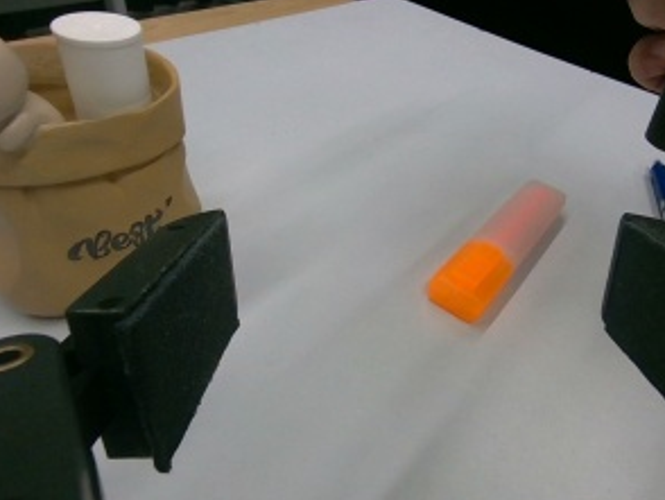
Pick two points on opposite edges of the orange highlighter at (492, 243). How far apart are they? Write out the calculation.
Real span ≈ 2.5 cm
Edge pixels: (478, 231), (518, 264)
Span in pixels = √((518 − 478)² + (264 − 231)²) = 52 px
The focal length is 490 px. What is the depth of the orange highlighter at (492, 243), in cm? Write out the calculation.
Depth = focal length × real span ÷ span in pixels = 490 × 2.5 ÷ 52 = 23.6 cm
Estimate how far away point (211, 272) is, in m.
0.090
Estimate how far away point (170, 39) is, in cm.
42.8
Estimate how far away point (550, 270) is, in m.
0.248
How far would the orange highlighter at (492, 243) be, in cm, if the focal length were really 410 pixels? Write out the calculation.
Depth = focal length × real span ÷ span in pixels = 410 × 2.5 ÷ 52 = 19.7 cm
